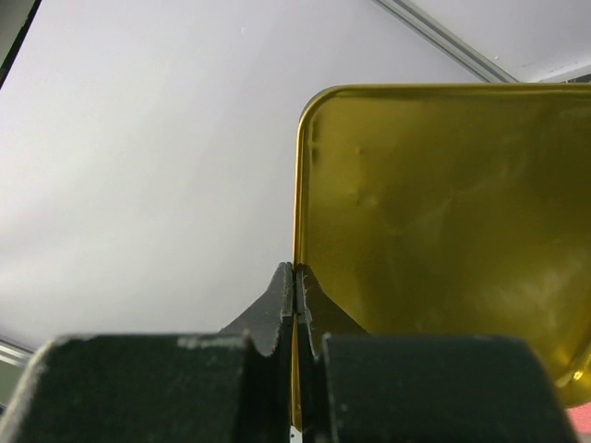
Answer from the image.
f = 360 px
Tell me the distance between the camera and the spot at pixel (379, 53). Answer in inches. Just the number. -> 30.6
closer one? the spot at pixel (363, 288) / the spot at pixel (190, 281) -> spot at pixel (363, 288)
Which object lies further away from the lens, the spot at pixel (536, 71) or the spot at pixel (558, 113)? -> spot at pixel (536, 71)
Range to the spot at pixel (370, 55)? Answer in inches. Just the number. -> 30.5
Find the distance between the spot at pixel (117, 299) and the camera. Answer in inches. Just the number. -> 30.9
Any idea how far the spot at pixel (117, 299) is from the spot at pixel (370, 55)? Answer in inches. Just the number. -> 30.0
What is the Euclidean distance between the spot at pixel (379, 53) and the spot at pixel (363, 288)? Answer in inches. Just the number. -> 29.6
